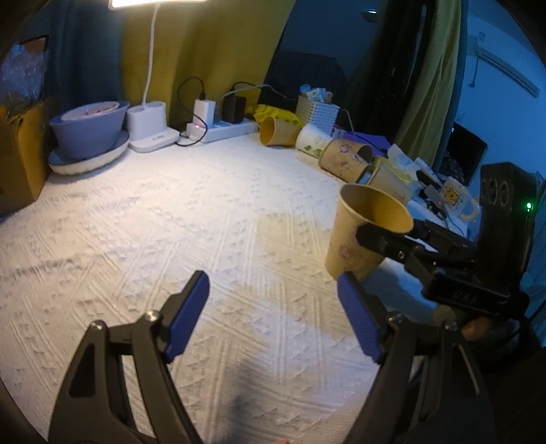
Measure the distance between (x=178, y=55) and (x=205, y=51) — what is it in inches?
2.79

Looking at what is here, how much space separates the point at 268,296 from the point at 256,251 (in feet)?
0.172

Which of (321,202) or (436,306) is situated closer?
(436,306)

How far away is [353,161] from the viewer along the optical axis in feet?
1.176

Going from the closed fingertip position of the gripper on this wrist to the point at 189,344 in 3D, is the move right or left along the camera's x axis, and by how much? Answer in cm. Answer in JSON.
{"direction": "left", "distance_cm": 5.9}

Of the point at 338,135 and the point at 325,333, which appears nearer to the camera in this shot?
the point at 325,333

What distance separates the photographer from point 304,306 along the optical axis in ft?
0.564

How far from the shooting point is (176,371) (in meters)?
0.104

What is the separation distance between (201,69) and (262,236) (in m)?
0.412

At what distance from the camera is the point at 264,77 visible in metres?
0.449

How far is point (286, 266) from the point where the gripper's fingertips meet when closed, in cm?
7.6

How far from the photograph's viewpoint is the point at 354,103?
3.404 feet

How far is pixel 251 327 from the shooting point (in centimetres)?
14.7

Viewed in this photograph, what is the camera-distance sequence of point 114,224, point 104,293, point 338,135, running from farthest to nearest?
point 338,135, point 114,224, point 104,293

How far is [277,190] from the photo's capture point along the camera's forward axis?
0.312 m

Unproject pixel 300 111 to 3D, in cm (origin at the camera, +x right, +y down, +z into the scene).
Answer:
(8.4, -32.4, 55.7)

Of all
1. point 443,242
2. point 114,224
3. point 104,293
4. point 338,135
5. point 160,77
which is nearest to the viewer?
point 104,293

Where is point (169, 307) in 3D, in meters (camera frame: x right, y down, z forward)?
(-0.045, 0.038, 0.078)

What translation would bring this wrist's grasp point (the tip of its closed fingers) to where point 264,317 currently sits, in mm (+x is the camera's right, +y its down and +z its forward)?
(-6, 43, 26)

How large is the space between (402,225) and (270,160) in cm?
28.6

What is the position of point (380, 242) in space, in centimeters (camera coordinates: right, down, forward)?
(7.7, 1.5, 13.4)

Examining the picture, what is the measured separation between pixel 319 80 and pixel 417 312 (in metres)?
0.861

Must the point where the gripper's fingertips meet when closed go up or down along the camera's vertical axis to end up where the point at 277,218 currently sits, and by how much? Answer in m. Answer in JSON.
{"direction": "up", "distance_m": 0.039}

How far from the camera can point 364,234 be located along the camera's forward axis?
14.4 centimetres

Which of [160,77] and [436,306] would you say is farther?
[160,77]

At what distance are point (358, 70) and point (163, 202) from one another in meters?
1.195

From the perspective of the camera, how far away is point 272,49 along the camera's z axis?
393 millimetres
